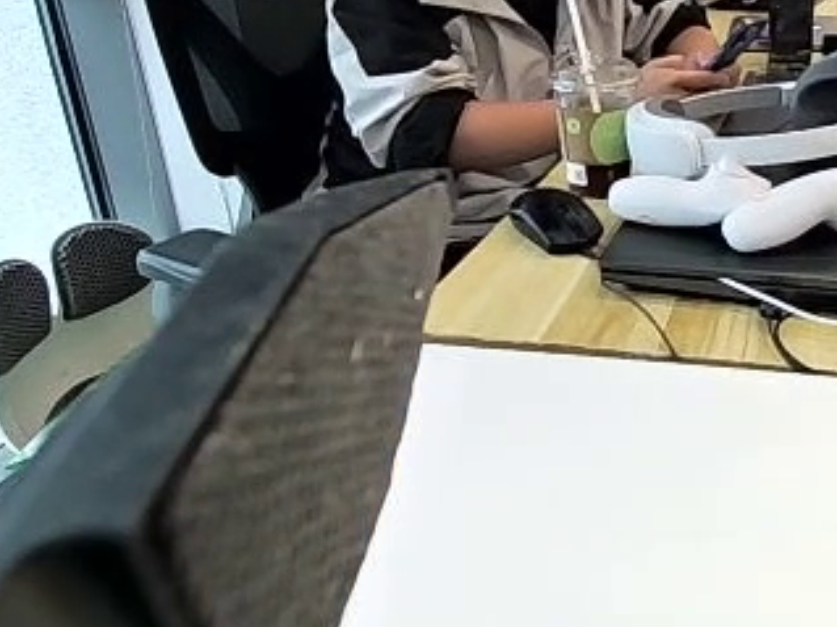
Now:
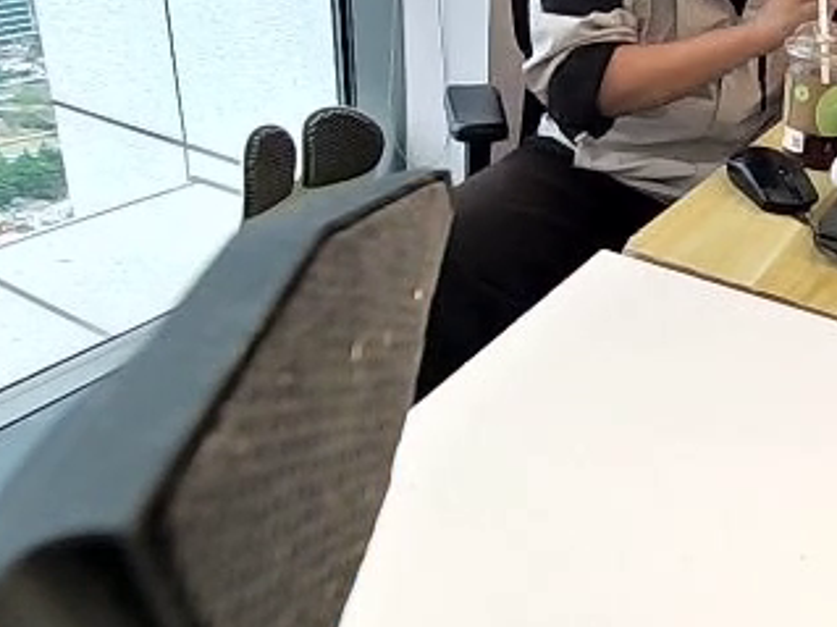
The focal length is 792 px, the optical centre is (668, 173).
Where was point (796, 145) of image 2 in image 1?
[579, 178]
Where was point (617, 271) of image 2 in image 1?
hidden
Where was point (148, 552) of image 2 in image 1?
on the gripper
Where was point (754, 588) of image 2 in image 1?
out of view
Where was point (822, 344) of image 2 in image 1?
[608, 385]
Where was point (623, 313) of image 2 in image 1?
hidden
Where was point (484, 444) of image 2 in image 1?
hidden
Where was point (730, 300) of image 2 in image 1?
[512, 359]
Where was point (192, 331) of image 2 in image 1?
on the gripper
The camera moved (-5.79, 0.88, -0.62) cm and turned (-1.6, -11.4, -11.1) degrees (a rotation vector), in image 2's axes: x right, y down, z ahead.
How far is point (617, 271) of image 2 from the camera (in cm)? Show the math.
Match in image 1: hidden, so can't triangulate
Depth by eye ≈ 54.6 cm
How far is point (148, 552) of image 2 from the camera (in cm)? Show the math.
Match in image 1: it moves with the camera, so can't triangulate
Depth by eye ≈ 5.0 cm
